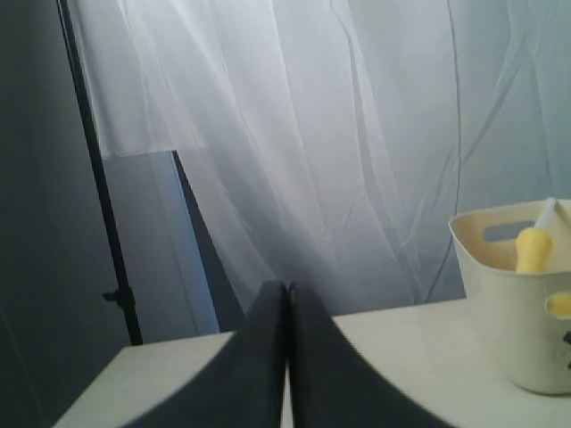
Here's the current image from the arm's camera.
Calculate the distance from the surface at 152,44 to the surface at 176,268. 51.8cm
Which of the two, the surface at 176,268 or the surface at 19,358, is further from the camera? The surface at 19,358
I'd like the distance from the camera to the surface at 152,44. 84.0cm
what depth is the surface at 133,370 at 68.6cm
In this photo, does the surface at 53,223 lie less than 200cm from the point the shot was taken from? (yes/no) Yes
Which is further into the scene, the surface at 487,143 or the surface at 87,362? The surface at 87,362
